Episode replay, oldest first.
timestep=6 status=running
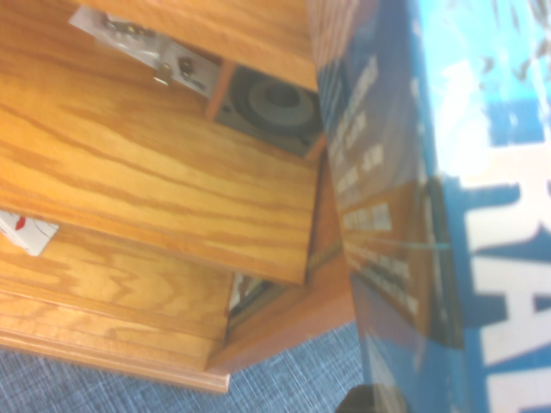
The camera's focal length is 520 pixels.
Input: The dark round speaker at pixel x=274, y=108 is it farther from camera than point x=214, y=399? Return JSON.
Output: {"estimate": false}
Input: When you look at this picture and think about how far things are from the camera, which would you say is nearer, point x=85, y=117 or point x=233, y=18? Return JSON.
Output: {"estimate": "point x=233, y=18"}
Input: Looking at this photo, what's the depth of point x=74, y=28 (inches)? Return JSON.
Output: {"estimate_in": 23.8}
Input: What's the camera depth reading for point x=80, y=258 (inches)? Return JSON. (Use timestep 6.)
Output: {"estimate_in": 34.5}
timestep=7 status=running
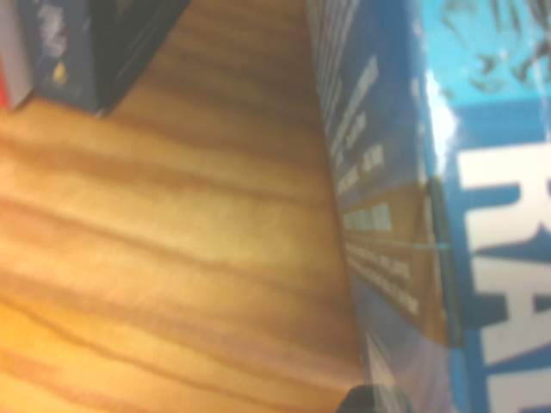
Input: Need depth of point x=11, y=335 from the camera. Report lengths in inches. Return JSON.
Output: {"estimate_in": 17.1}
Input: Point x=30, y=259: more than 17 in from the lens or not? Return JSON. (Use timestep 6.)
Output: {"estimate": true}
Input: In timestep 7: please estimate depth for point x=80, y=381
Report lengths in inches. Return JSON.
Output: {"estimate_in": 16.9}
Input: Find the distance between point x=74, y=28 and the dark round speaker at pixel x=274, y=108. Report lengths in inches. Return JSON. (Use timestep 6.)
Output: {"estimate_in": 9.8}
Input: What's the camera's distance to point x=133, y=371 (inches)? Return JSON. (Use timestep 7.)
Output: {"estimate_in": 17.5}
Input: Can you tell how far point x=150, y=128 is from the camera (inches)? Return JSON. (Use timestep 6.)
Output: {"estimate_in": 23.3}
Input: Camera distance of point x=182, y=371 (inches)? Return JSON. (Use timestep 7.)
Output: {"estimate_in": 17.9}
